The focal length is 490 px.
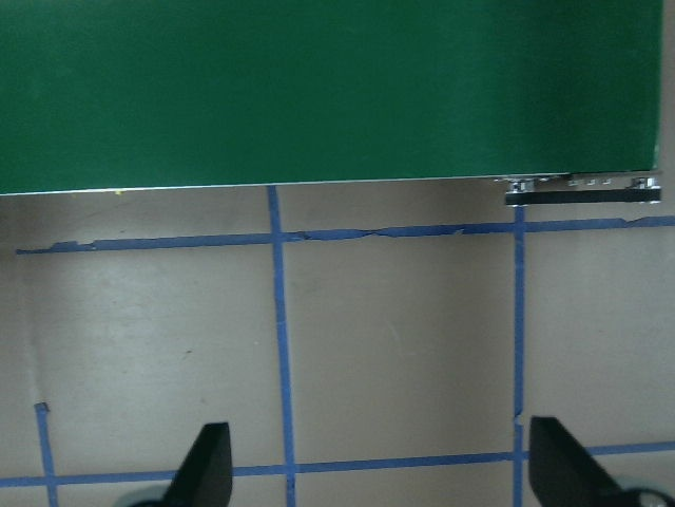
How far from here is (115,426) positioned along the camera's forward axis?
49.4 centimetres

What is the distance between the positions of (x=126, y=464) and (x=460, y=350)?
362 millimetres

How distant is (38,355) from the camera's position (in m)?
0.482

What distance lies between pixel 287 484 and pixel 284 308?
0.187 meters

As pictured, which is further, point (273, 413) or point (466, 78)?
point (273, 413)

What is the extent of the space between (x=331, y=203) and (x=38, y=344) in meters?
0.321

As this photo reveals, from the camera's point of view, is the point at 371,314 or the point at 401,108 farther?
the point at 371,314

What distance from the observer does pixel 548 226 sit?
19.08 inches

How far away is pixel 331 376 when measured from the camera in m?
0.496

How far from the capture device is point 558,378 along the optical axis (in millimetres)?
505

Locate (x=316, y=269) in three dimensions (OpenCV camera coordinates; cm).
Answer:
(-2.4, 1.7, 48.1)

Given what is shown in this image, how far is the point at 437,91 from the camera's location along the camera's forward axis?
1.290 ft

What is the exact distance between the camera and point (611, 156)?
40.2cm

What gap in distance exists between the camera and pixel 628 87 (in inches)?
15.61

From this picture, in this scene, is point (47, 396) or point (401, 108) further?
point (47, 396)

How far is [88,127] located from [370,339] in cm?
31.5

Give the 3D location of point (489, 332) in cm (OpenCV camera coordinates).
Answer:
(15.1, 8.1, 49.6)

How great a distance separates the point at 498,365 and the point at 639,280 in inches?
6.59

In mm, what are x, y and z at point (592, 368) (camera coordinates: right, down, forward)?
(260, 120, 505)

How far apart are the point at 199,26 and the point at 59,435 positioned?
417 mm

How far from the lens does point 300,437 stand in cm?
50.3
